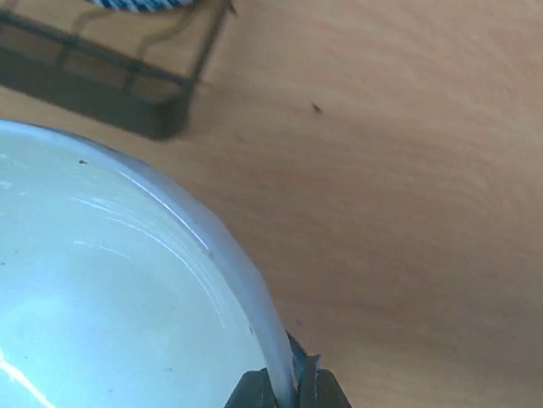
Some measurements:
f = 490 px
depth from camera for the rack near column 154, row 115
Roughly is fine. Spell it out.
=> Two hundred twenty-eight millimetres.
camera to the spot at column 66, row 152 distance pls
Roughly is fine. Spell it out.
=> One hundred nine millimetres.
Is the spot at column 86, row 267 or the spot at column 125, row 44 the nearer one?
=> The spot at column 86, row 267.
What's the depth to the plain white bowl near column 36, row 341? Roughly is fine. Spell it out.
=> One hundred thirty-six millimetres.
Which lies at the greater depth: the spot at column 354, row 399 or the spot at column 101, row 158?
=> The spot at column 354, row 399.
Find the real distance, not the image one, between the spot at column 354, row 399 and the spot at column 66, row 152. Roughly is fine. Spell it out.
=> Two hundred twenty millimetres.
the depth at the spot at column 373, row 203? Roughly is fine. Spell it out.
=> Two hundred ninety-seven millimetres.
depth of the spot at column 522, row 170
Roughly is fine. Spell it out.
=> Three hundred nineteen millimetres.
